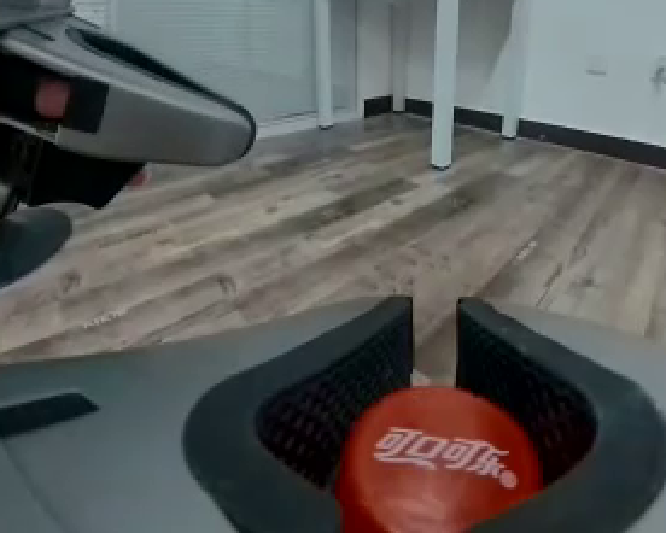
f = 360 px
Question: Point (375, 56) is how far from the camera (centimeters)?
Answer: 167.3

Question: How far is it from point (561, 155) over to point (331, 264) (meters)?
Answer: 1.014

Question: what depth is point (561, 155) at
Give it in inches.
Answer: 45.8

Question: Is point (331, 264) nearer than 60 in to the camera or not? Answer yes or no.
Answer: yes

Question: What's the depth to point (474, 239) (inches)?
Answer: 31.4

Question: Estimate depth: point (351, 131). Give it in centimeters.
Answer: 157.2

